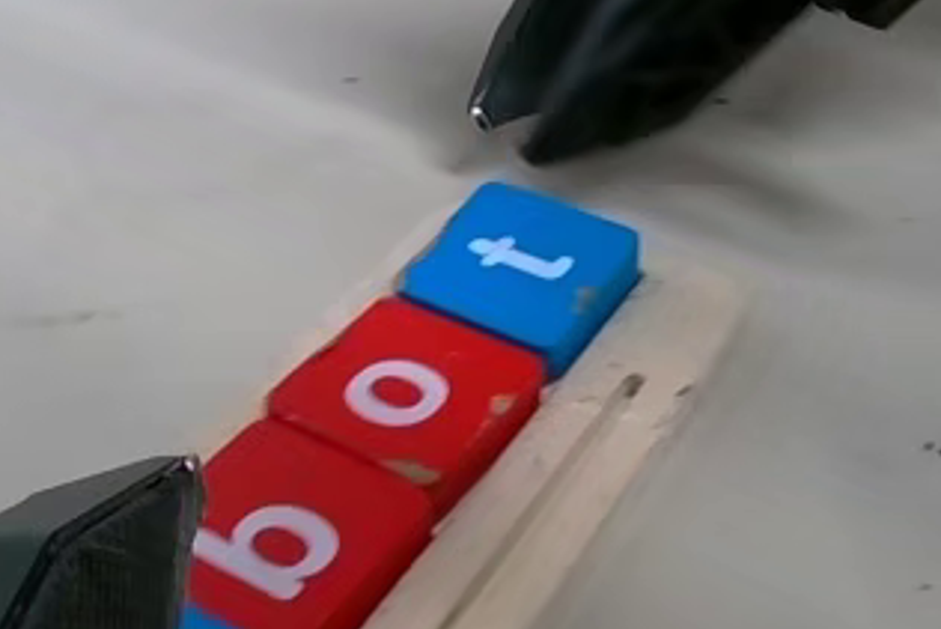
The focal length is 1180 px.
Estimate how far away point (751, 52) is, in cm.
22.8
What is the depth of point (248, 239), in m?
0.220
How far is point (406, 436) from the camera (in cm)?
16.6
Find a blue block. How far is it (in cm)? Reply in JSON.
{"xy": [522, 266], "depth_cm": 19.4}
